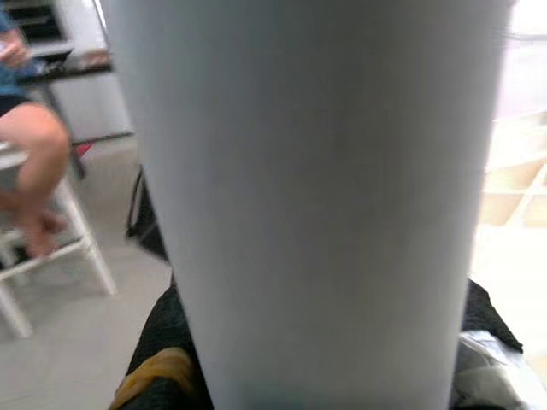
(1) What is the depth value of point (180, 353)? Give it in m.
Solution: Point (180, 353) sits about 0.063 m away.
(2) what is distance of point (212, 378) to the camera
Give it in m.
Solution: About 0.062 m from the camera.
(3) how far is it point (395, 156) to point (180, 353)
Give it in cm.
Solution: My estimate is 5.0 cm.
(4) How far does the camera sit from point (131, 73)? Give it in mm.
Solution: I'd say 48 mm.
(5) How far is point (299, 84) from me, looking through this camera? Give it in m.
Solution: Point (299, 84) sits about 0.042 m away.
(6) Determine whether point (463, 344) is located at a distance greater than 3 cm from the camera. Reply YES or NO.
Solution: YES
